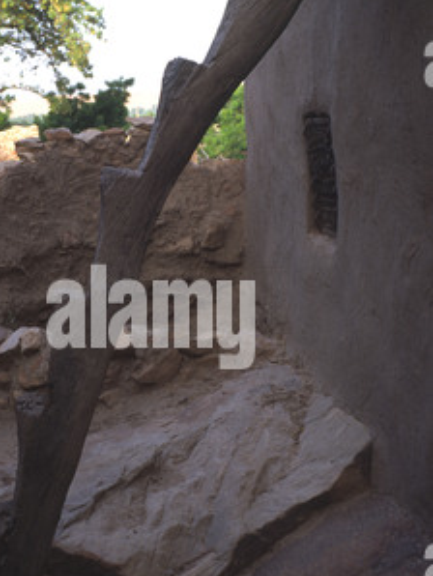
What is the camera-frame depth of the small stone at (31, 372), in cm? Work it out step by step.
Opposite edges: (33, 353), (32, 389)
Physical size across the line of sight ≈ 23.6 cm
Apparent size = √((33 - 32)² + (389 - 353)²) = 36 px
Focal length ≈ 800 px
Depth = focal length × physical size / apparent size = 800 × 23.6 / 36 = 524.4 cm
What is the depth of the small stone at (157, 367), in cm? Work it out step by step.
Opposite edges: (132, 372), (181, 364)
Physical size across the line of sight ≈ 32.3 cm
Apparent size = √((181 - 132)² + (372 - 364)²) = 50 px
Depth = focal length × physical size / apparent size = 800 × 32.3 / 50 = 516.8 cm
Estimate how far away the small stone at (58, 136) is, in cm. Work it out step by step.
Opposite edges: (43, 136), (73, 135)
Physical size across the line of sight ≈ 22.0 cm
Apparent size = √((73 - 43)² + (136 - 135)²) = 30 px
Depth = focal length × physical size / apparent size = 800 × 22.0 / 30 = 586.7 cm
